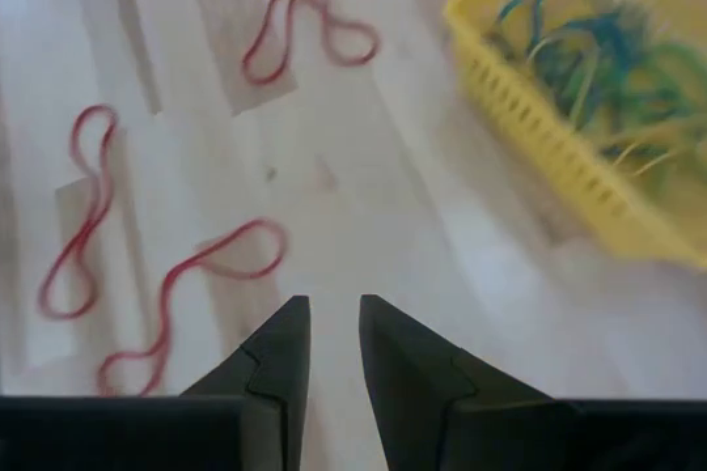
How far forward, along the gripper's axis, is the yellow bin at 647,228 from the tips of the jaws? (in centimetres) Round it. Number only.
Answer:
5
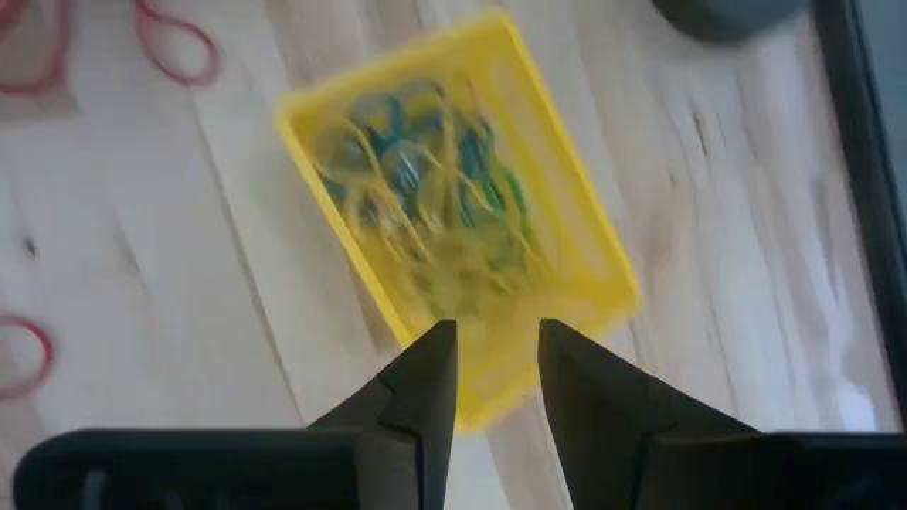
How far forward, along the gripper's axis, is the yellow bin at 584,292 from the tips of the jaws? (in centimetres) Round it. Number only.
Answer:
13
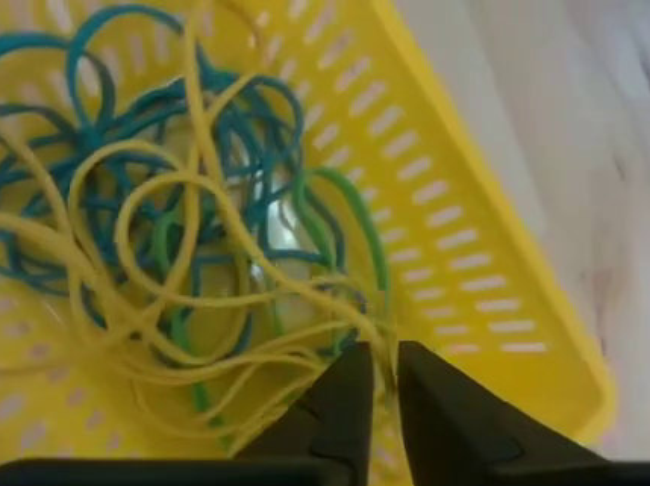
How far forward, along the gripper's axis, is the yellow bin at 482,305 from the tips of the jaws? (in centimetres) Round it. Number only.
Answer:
3
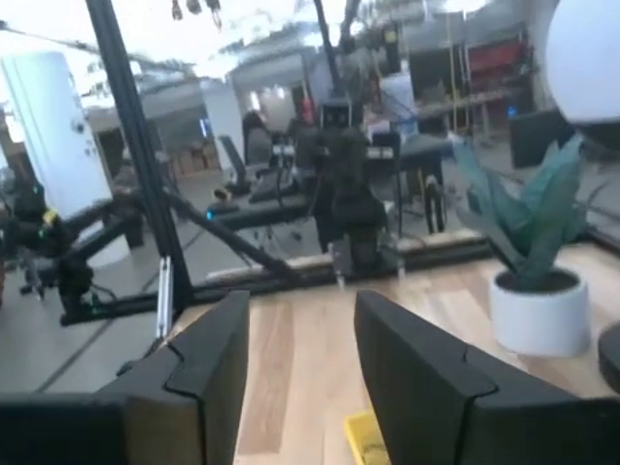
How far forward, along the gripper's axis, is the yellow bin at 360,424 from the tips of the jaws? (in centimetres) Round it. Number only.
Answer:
19
